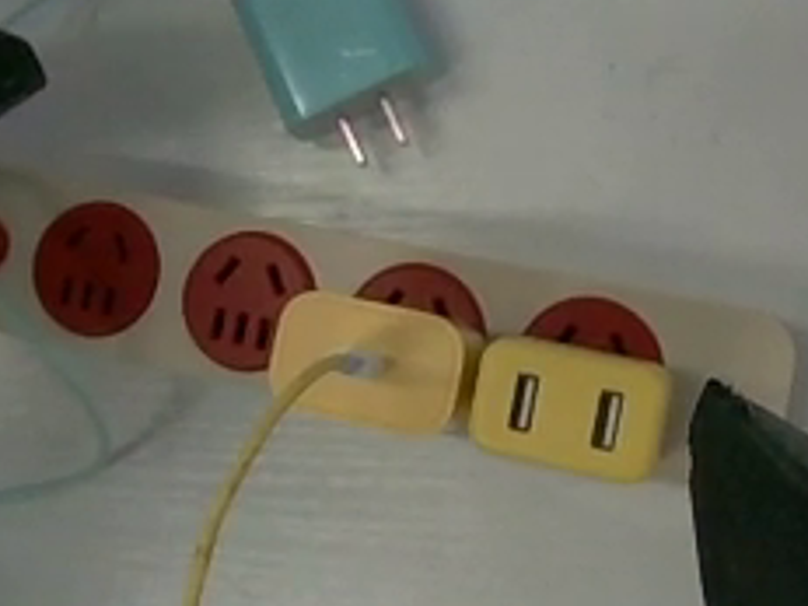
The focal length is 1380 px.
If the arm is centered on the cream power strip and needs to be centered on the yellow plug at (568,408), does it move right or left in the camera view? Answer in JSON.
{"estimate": "right"}
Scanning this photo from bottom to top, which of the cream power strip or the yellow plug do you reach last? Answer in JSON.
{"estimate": "the cream power strip"}
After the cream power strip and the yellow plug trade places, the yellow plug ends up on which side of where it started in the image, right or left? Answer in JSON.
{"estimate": "left"}
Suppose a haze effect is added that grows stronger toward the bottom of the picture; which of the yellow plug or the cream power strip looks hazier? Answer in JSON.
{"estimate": "the yellow plug"}
